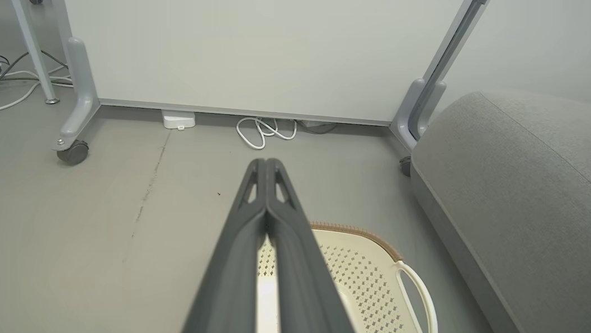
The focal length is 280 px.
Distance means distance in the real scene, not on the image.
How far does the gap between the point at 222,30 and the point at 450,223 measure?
67.8 centimetres

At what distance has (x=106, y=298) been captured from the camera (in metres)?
0.444

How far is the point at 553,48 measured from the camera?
2.757 feet

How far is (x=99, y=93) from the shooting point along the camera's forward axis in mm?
693

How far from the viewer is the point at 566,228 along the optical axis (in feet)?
1.300

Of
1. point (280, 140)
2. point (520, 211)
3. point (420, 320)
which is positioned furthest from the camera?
point (280, 140)

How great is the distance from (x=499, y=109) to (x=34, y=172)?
1011 millimetres

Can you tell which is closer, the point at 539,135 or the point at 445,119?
the point at 539,135

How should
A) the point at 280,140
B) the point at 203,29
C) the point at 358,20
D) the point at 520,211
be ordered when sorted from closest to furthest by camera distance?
the point at 520,211 → the point at 203,29 → the point at 358,20 → the point at 280,140

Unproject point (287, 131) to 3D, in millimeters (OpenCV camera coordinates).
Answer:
(-25, -118, 907)

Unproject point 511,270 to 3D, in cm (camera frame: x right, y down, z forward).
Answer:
(34.7, 16.6, 46.3)

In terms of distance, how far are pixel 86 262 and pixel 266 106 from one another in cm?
58.0

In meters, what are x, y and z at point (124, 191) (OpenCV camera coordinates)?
(-0.393, 0.059, 0.599)

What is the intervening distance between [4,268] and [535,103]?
1031mm

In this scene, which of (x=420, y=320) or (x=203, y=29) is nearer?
(x=420, y=320)

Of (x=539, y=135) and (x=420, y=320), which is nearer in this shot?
(x=539, y=135)

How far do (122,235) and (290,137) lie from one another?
54.1cm

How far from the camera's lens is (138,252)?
0.512m

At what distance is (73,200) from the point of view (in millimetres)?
553

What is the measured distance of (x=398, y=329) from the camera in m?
0.422

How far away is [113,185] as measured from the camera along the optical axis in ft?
1.979

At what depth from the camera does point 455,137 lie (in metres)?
0.596

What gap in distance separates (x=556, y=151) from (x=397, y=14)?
1.542 ft
